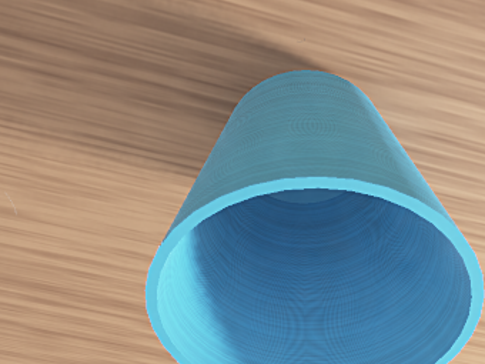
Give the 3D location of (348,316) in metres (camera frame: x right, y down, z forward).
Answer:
(0.036, 0.045, 0.179)

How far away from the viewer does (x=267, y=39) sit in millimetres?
185

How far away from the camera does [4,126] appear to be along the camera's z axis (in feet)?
0.704

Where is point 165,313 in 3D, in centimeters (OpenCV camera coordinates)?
(-2.1, 3.6, 14.8)

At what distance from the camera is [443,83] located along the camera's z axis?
19.0 cm

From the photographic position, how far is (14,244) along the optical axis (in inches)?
9.94

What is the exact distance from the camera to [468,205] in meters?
0.221

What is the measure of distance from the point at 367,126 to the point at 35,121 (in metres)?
0.133

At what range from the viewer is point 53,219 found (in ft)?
0.792

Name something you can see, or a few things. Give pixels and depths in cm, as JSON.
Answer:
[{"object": "cup", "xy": [313, 256], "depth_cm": 20.1}]

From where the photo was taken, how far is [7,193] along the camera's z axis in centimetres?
23.5

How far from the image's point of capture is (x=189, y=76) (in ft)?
0.643
